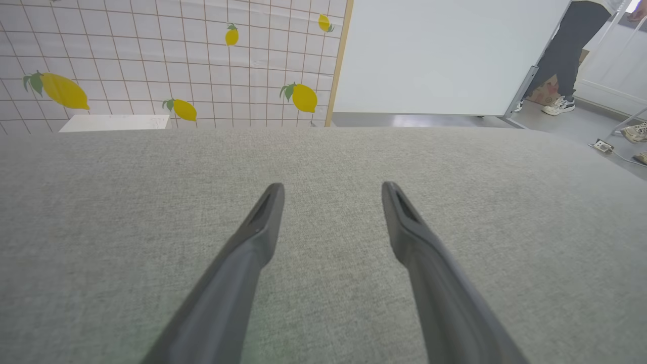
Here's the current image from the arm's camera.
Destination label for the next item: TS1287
Need to know the nearer one: the point at [113, 123] or the big white board at [444, 50].
Answer: the point at [113, 123]
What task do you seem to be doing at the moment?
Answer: No clear task; the gripper is open and empty
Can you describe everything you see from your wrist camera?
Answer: My two gripper fingers are open above a bare, grey, textured surface. Beyond it there is a white gridded panel decorated with yellow lemons and, next to it, a large plain white board. At the upper right, part of a person in dark trousers and light shoes is visible on a grey floor.
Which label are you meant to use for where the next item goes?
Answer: The next item should go to the place labelled TS1287.
